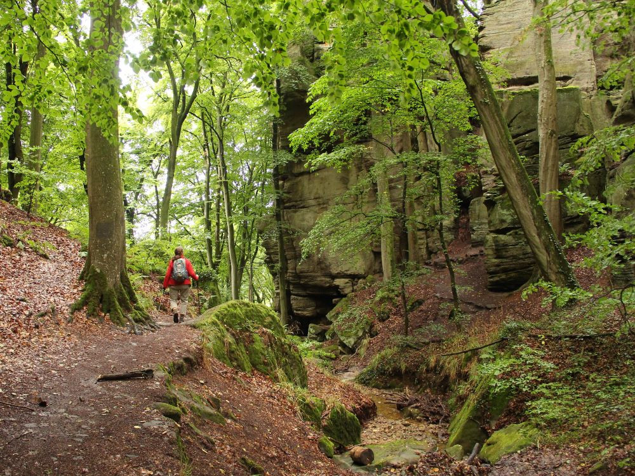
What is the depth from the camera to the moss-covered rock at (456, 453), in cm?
685.5
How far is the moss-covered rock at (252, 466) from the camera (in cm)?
468.0
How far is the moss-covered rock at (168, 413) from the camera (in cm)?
457.4
